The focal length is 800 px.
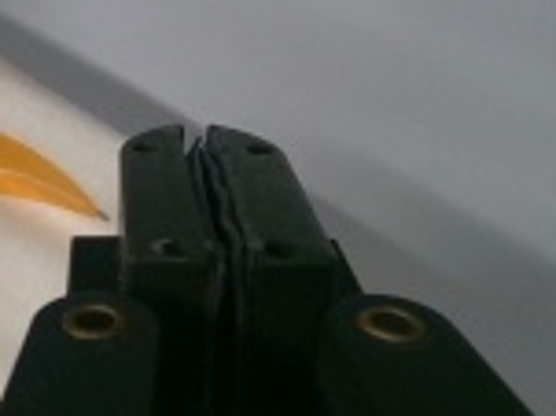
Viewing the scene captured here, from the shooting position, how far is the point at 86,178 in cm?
11.6

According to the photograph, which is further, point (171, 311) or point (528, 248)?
point (528, 248)

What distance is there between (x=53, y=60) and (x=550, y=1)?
0.103m

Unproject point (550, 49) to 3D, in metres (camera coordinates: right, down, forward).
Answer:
(0.047, -0.029, 0.153)

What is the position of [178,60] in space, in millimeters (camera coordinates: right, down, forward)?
(-21, -32, 170)

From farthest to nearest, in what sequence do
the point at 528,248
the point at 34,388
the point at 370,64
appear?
the point at 370,64
the point at 528,248
the point at 34,388

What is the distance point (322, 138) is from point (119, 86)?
47 mm

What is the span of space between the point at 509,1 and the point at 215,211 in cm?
9.7

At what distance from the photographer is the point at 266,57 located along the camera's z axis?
16.5cm

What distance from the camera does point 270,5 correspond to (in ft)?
0.560

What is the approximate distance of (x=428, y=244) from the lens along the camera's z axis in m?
0.142

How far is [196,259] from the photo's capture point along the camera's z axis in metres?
0.076

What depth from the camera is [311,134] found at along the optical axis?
15.5cm

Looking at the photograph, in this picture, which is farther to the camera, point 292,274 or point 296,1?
point 296,1

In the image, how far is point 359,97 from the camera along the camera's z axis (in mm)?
157

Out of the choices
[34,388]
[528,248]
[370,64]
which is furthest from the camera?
[370,64]

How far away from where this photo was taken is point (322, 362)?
2.81 inches

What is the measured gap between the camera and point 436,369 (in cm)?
6.6

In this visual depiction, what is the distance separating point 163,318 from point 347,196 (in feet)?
0.251

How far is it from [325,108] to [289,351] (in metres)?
0.087

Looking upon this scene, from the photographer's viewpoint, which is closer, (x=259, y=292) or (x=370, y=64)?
(x=259, y=292)

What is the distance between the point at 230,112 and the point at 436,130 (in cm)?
3.9

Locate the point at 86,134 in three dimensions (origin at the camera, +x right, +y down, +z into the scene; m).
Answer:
(-0.029, -0.011, 0.119)
